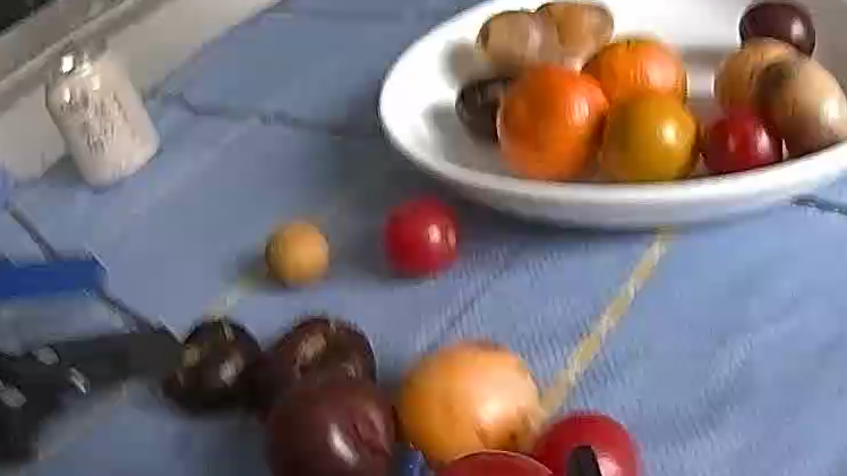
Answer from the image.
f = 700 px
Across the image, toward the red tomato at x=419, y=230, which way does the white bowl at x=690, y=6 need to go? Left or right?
left
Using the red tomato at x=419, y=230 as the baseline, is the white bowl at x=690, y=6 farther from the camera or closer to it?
farther
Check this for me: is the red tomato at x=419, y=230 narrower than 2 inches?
yes
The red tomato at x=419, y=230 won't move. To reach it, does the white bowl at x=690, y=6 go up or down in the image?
down
